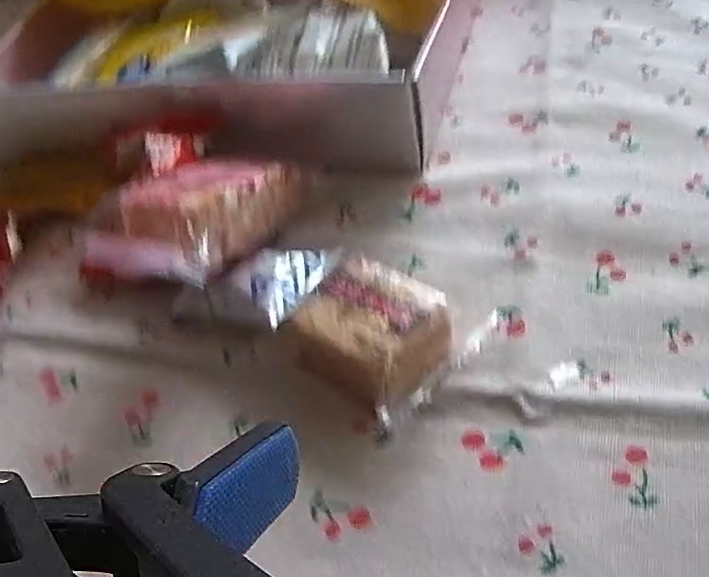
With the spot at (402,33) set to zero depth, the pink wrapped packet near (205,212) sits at -9 centimetres.
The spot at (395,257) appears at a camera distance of 26 centimetres.
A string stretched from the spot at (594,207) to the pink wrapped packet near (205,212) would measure 14 centimetres.
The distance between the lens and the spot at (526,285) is 24 centimetres.
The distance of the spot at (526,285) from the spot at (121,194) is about 14 centimetres.
